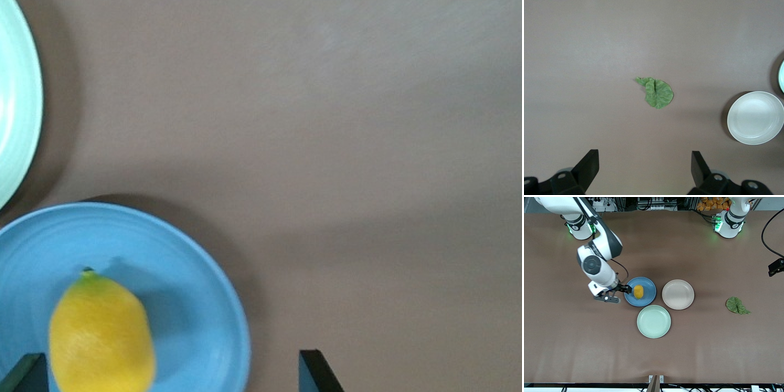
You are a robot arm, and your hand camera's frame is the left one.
### How far should you strafe to line up with the lemon @ (x=100, y=346)? (in centimeters) Positive means right.
-4.4

### From the jaws, how far left or right is the plate @ (x=189, y=300)? (in centimeters) Use signs: + is right.
+0.3

### How far should the end effector advance along its axis to be level with the lemon @ (x=100, y=346)? (in centimeters)
6.9

### From this vantage point, how far off is the plate @ (x=189, y=300)? (in centimeters)
27.6

